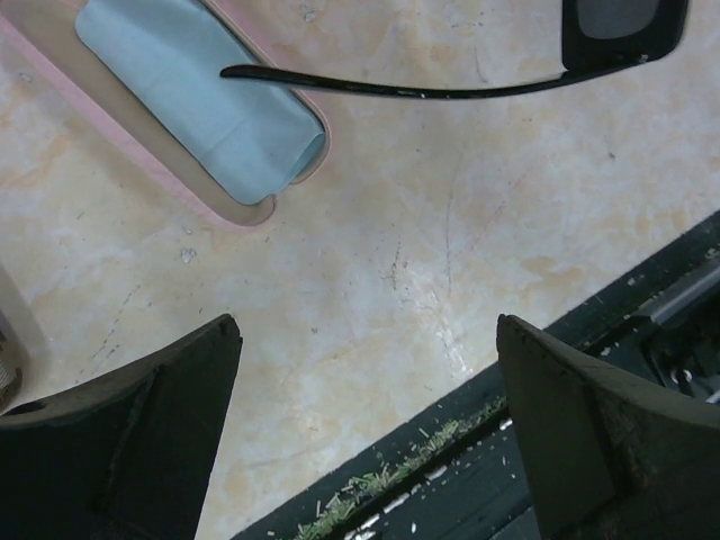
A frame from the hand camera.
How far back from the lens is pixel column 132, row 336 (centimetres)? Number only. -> 25.5
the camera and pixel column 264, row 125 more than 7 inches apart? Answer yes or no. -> Yes
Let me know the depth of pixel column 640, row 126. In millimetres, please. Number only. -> 344
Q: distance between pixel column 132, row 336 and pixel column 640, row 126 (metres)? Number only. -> 0.396
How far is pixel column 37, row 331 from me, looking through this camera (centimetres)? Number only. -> 24.3
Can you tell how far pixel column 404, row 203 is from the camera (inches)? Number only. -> 11.7
